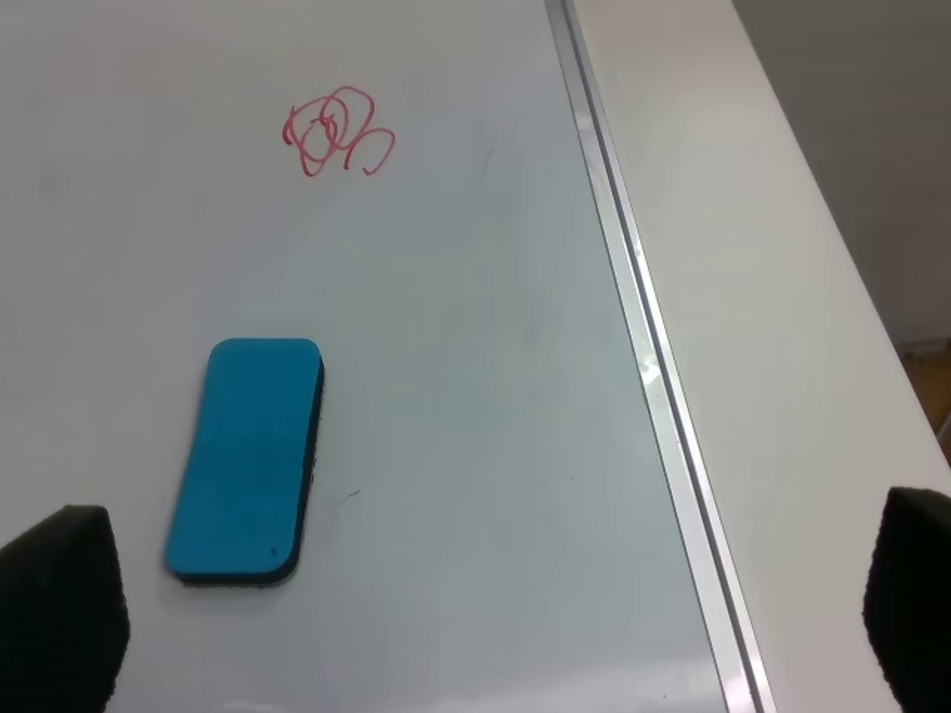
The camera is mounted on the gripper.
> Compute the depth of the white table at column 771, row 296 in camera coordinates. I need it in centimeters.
47.8
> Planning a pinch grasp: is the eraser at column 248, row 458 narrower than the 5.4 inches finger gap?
Yes.
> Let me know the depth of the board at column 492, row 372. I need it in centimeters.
45.3
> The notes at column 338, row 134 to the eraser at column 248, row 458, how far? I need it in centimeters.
25.2
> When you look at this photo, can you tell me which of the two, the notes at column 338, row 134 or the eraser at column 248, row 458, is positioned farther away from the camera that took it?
notes
